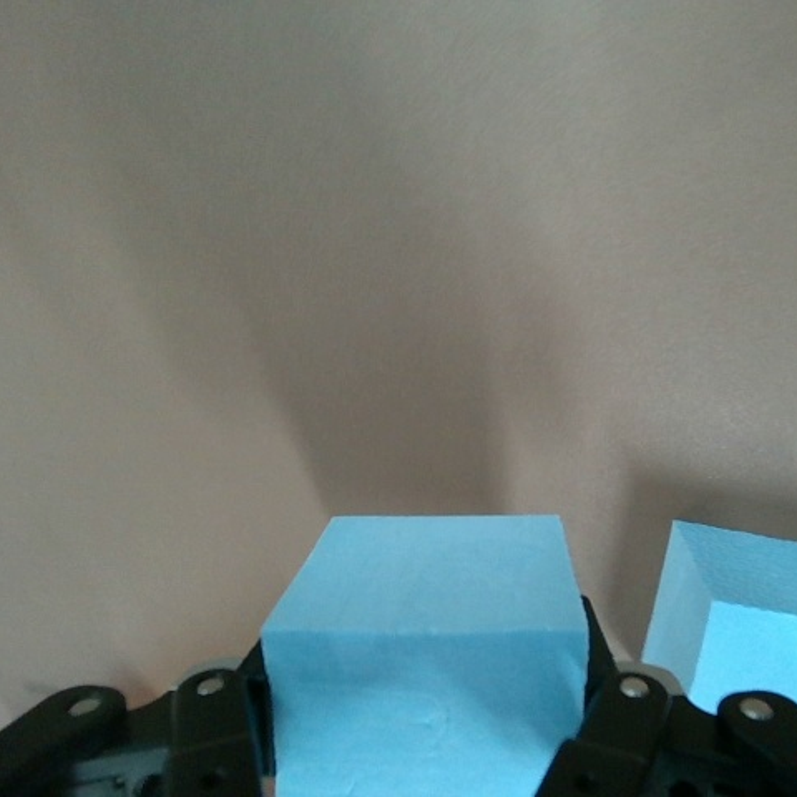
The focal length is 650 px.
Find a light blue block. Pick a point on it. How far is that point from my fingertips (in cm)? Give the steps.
Where the fingertips would meet: pixel (439, 648), depth: about 16.4 cm
Light blue block: pixel (425, 643), depth: about 11.7 cm
Forward = object depth - fingertip depth = 11.7 - 16.4 = -4.7 cm
Right of the fingertips: about 0.0 cm
Down from the fingertips: about -1.9 cm
Total distance = sqrt(forward^2 + right^2 + down^2) = sqrt((-4.7)^2 + 0.0^2 + (-1.9)^2) = 5.1 cm
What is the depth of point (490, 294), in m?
0.222
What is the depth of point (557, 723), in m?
0.119
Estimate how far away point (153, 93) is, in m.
0.223
